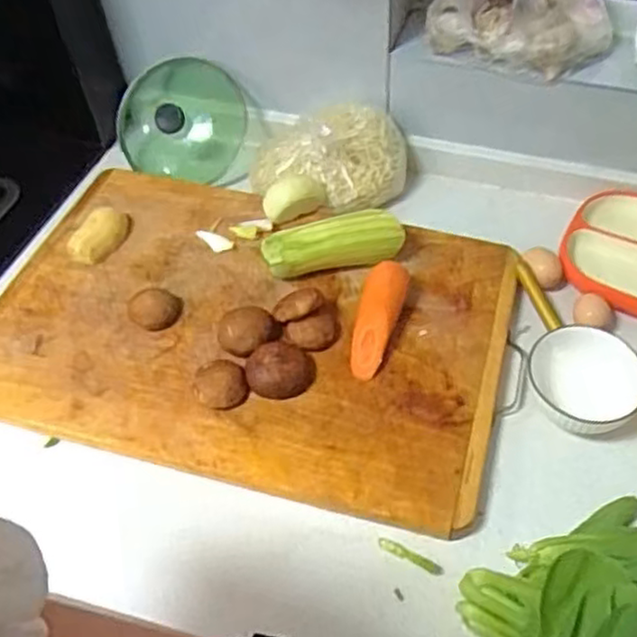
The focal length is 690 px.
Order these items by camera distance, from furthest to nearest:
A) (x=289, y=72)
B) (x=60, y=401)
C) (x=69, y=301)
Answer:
(x=289, y=72) → (x=69, y=301) → (x=60, y=401)

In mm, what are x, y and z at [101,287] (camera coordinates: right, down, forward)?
(-244, -36, 818)

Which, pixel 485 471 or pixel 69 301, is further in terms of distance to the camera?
pixel 69 301

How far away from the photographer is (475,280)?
2.568ft

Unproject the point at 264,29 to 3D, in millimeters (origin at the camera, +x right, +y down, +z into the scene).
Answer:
(-86, -487, 1177)

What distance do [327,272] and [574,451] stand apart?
331 mm

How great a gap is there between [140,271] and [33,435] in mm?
217

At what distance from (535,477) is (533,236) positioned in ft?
1.232

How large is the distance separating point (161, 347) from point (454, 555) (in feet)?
1.195

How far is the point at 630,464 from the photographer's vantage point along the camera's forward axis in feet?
2.139

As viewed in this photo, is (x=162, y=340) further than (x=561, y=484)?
Yes

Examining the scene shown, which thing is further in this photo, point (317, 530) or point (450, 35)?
point (450, 35)

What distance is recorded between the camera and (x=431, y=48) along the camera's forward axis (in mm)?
858

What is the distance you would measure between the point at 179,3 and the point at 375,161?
1.569 ft

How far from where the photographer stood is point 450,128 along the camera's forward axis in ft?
3.106

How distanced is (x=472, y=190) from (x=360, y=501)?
493 mm

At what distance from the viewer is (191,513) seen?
66.2cm

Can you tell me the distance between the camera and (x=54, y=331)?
2.575 ft

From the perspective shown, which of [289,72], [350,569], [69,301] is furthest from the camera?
[289,72]

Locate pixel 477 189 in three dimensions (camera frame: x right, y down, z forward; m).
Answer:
(0.222, -0.178, 0.937)

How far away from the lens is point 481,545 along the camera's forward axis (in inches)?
24.24

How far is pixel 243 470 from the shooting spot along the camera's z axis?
0.654m

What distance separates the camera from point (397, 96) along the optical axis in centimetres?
93.6
